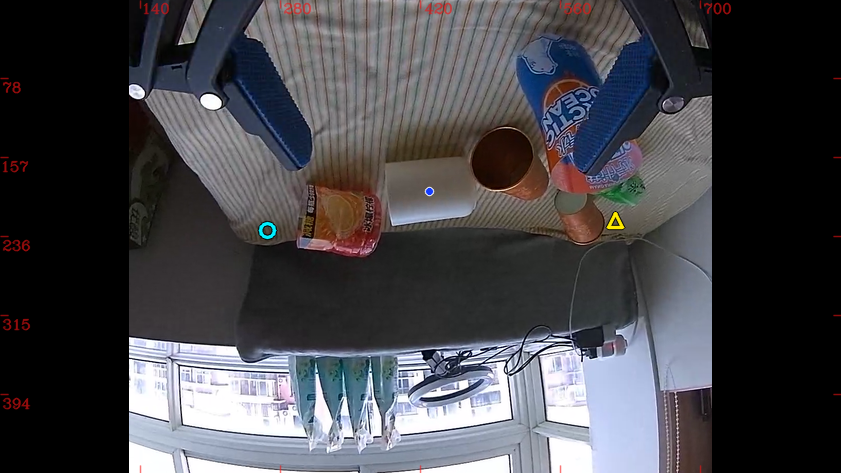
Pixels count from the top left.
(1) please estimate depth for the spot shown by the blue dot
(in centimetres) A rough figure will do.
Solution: 32
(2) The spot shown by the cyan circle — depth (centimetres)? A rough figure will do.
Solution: 45
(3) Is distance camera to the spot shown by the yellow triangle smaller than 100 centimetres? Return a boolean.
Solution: True
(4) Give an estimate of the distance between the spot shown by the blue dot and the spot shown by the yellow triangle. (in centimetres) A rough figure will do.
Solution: 41
